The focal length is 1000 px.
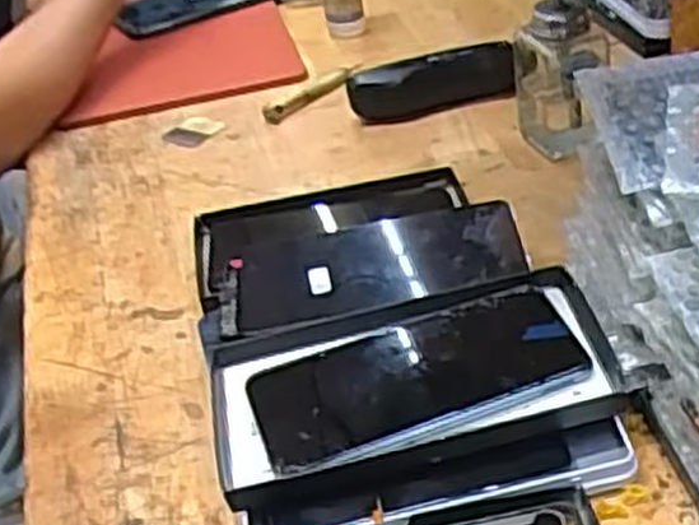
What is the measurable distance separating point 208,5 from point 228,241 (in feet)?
1.262

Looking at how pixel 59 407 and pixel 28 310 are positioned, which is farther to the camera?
pixel 28 310

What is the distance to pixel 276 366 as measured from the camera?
1.703 ft

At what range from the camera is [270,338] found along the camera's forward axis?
0.529 meters

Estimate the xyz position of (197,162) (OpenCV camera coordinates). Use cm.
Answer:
(-10.2, -6.8, 74.3)

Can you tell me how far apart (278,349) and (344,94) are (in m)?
0.321

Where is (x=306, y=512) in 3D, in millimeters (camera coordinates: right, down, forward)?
(-19, 113, 455)

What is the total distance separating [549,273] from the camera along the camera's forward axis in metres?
0.532

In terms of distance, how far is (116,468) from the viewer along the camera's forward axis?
510 millimetres

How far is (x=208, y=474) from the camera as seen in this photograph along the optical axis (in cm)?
49.5

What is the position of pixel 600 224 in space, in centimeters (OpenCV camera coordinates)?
(12.8, -1.9, 50.0)

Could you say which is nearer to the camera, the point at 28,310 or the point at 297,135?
the point at 28,310

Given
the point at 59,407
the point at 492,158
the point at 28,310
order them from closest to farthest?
1. the point at 59,407
2. the point at 28,310
3. the point at 492,158

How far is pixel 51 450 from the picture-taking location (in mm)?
525

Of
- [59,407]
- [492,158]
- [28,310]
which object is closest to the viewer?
[59,407]

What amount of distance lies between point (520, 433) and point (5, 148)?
1.562 feet

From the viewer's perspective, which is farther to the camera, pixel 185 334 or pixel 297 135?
pixel 297 135

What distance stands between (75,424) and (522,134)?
0.355m

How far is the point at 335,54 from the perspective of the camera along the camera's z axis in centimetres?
89.9

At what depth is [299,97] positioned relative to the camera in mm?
795

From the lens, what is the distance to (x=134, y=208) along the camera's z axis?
2.320ft

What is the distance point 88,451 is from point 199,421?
54 mm

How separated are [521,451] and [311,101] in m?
0.415
